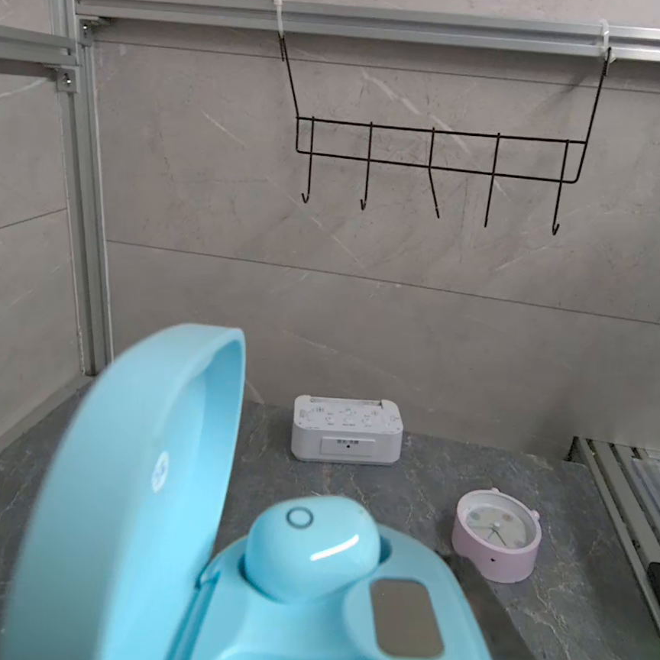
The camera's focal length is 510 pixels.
Prompt: The light blue earbud seen at (312, 548): how long?
Response: My estimate is 2.1 centimeters.

Prompt: For this image, determine the depth of the light blue earbud seen at (312, 548).
Response: About 8.0 centimeters from the camera.

